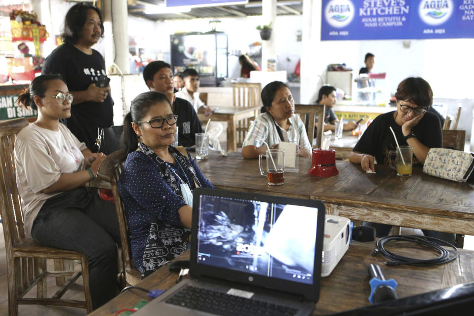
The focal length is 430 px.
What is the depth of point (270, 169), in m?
2.057
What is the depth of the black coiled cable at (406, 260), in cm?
129.9
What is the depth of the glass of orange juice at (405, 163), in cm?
212.9
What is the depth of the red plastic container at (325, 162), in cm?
218.2
